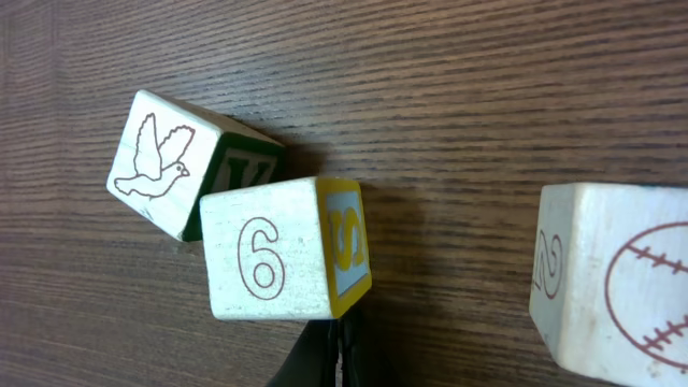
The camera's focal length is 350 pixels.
[request] For this image, determine the depth of the bird cube at (162, 161). Roughly is fine.
[reply] About 9 centimetres
[request] If I drew a straight line from pixel (119, 53) to the bird cube at (162, 161), how long would it be? Roughly is fine.
[reply] About 8 centimetres
[request] i need the depth for the baseball cube at (624, 281)
Roughly is fine.
[reply] About 5 centimetres
